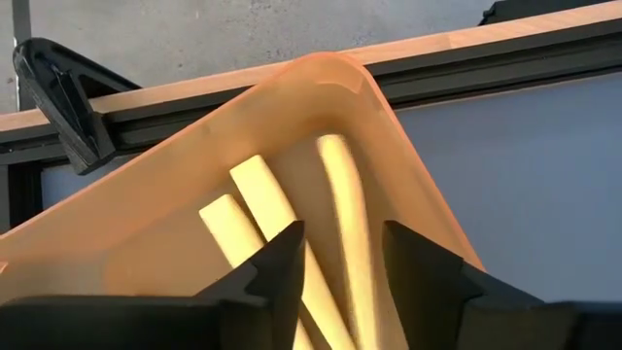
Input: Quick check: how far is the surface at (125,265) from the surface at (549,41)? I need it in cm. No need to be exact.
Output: approx. 25 centimetres
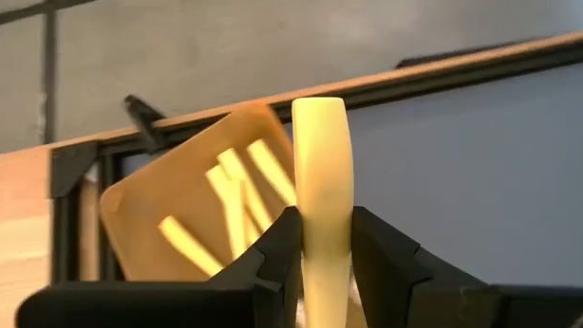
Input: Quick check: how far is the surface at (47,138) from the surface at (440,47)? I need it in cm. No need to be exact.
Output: approx. 175 centimetres
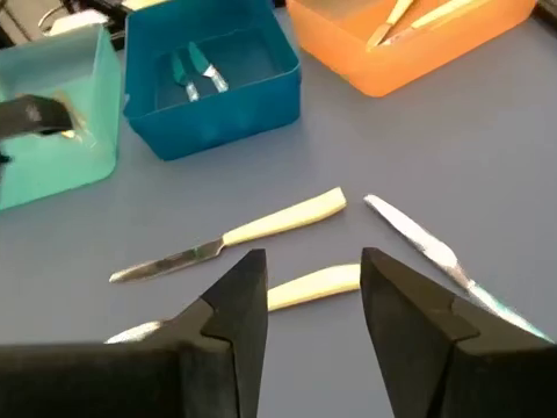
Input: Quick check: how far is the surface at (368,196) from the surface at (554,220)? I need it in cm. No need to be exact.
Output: approx. 14 centimetres
